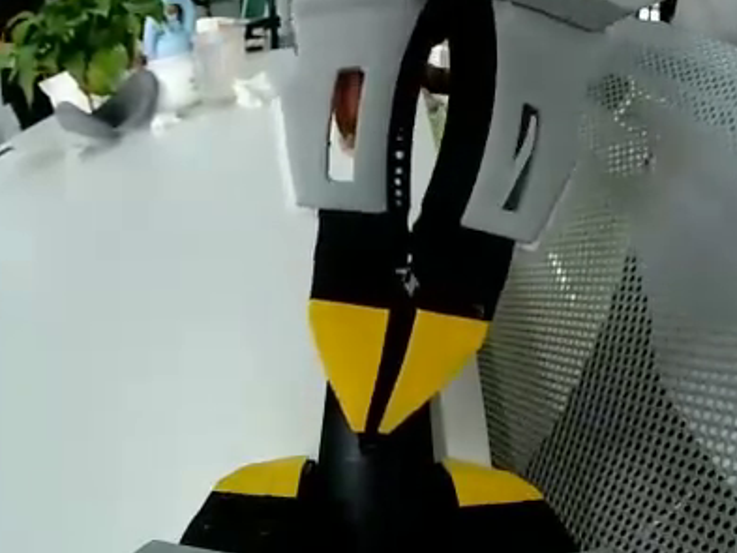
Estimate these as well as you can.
7.7 inches: is the surface at (233, 27) farther than that from the camera? (Y/N) Y
Please report the distance between the lens and the surface at (681, 349). The depth is 4.5 inches.
Find the distance between the surface at (111, 182) and the camera. Roughly 13.7 inches.
Based on this photo, what's the distance between the surface at (681, 349) and the surface at (111, 182)? About 18.5 inches, straight-line.
How far is it from the surface at (501, 100) over to the surface at (233, 27)? About 22.2 inches apart.
depth check: the surface at (522, 32) beyond the surface at (145, 29)? (Y/N) N
